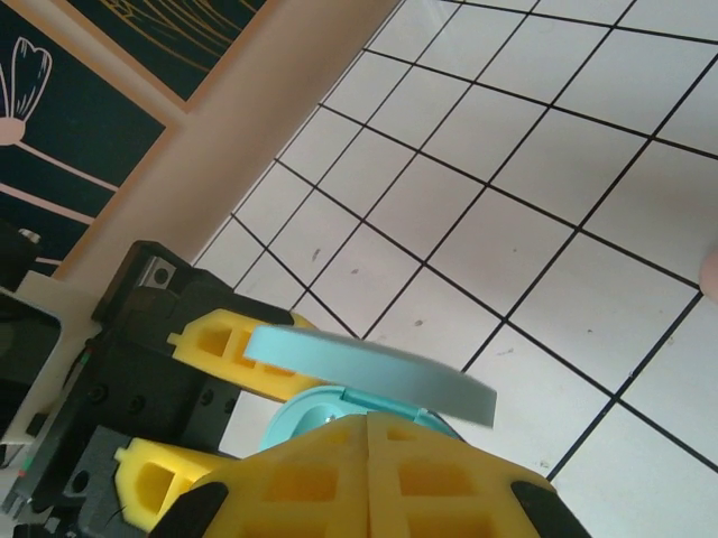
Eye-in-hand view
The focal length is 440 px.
> Compute the depth of the lid at (370,363) in camera coordinates. Answer in a sentence.
The distance between the camera and the lid at (370,363) comes out to 86 mm.
> Say how much deeper point (537,348) sits than point (90,350). Answer in a sentence.
With point (90,350) set to zero depth, point (537,348) sits at 215 mm.
> Straight-line distance, point (90,350) to the lid at (370,363)? Answer in a sentence.
A straight line from point (90,350) to the lid at (370,363) would be 106 mm long.
> depth from camera for point (288,75)
Answer in a sentence.
Point (288,75) sits 661 mm from the camera.
> i need the depth for point (511,452)
Answer in a sentence.
Along the camera's viewing axis, point (511,452) is 338 mm out.
> Tell me if point (118,44) is nearer to the camera than 800 mm.
yes
